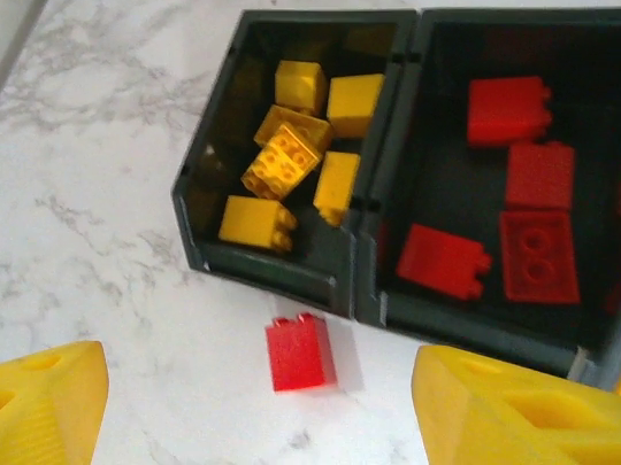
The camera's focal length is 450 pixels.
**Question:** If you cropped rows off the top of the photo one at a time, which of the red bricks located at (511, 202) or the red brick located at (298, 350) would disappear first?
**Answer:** the red bricks

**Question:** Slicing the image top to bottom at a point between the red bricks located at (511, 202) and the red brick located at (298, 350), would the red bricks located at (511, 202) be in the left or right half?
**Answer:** right

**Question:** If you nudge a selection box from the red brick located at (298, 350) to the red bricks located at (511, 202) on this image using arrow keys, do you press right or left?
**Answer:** right

